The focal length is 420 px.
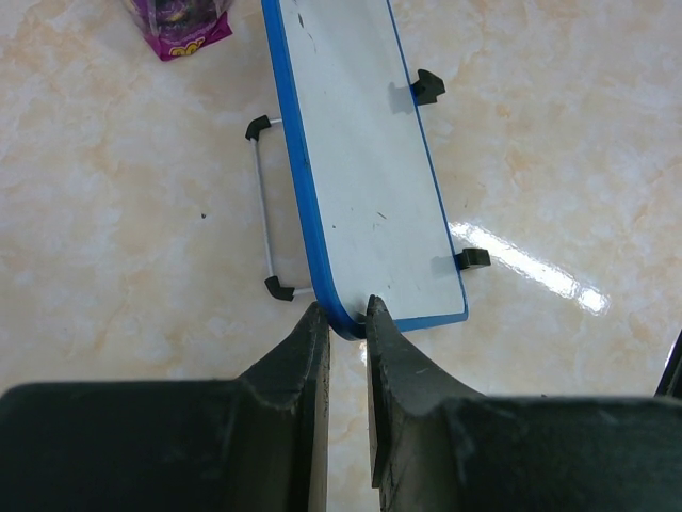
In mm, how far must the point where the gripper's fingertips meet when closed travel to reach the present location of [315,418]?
72

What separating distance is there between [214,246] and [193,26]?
19.4 cm

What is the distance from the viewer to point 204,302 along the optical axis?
1.078ft

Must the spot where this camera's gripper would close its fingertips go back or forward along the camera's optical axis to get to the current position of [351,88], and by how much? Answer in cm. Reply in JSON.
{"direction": "forward", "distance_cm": 6.7}

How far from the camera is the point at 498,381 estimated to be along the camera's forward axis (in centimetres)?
31.7

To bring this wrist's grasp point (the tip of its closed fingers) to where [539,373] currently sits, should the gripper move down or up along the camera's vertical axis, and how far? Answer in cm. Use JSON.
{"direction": "down", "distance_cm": 7.1}

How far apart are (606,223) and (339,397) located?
262mm

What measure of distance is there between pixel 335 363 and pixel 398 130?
177 millimetres

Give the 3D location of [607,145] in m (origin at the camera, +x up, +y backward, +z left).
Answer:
(0.097, -0.360, -0.229)

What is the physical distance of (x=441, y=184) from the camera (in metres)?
0.352

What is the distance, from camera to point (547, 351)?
1.059ft

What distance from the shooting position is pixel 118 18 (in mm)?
383

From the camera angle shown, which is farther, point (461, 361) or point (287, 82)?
point (461, 361)

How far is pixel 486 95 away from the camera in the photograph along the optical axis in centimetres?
36.9

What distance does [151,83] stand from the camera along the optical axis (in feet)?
1.211

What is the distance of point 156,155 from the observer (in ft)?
1.163

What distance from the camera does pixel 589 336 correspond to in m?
0.325

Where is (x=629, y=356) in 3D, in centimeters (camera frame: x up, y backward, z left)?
(-7.8, -32.2, -22.2)

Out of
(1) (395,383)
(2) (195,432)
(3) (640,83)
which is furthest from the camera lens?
(3) (640,83)

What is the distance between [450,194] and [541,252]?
0.289 ft

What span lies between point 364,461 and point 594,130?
1.105 ft

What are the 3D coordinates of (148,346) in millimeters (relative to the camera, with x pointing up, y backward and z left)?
(-69, -321, 153)

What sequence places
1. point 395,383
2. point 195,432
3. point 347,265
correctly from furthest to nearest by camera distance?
point 347,265, point 395,383, point 195,432

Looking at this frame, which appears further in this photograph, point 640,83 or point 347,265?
point 640,83

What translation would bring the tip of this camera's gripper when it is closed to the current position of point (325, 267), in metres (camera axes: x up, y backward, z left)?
(0.016, 0.018, 0.007)

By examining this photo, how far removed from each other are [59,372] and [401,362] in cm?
33.2

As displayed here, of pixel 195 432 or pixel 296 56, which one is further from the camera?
pixel 296 56
